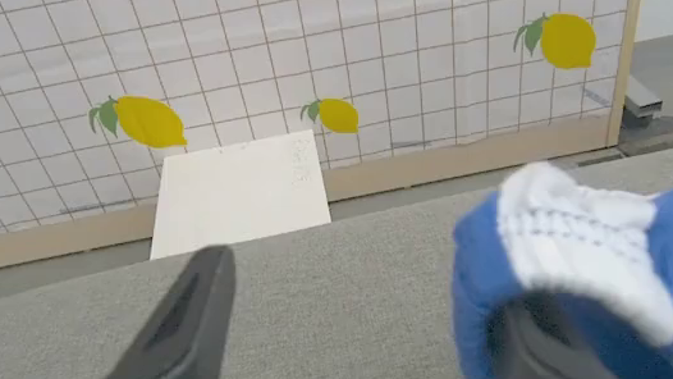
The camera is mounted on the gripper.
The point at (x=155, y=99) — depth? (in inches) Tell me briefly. Around 33.3 inches.
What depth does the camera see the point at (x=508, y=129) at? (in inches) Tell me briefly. 37.9 inches or so.
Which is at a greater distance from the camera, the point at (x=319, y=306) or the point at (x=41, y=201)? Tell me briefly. The point at (x=41, y=201), it's more distant.
